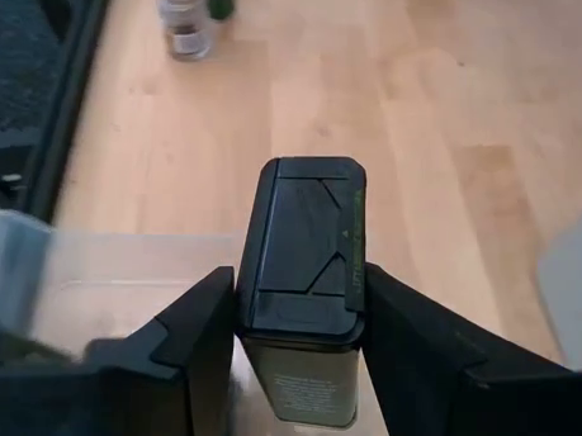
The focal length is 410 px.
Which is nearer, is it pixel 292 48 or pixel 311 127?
pixel 311 127

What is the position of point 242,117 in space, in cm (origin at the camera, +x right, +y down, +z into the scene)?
(-4.0, -8.3, 33.7)

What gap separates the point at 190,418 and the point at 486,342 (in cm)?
4.7

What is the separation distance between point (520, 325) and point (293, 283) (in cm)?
23.4

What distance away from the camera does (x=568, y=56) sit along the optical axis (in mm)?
399

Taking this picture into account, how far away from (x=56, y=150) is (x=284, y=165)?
24.7 cm

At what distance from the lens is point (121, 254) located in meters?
0.270

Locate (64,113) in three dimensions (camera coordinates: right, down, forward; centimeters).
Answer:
(-17.8, -8.2, 30.6)

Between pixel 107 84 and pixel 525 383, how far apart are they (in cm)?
37.4

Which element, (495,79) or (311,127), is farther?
(495,79)

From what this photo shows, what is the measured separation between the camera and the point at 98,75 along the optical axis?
13.67 inches

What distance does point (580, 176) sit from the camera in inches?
13.08

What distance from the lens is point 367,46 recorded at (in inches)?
15.29

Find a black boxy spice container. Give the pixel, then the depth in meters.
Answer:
(301,245), 0.099 meters

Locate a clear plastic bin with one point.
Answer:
(65,284)

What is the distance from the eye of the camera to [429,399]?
0.230ft

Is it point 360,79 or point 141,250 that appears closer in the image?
point 141,250

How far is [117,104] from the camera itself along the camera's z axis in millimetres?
333

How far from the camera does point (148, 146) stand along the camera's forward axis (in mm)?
315
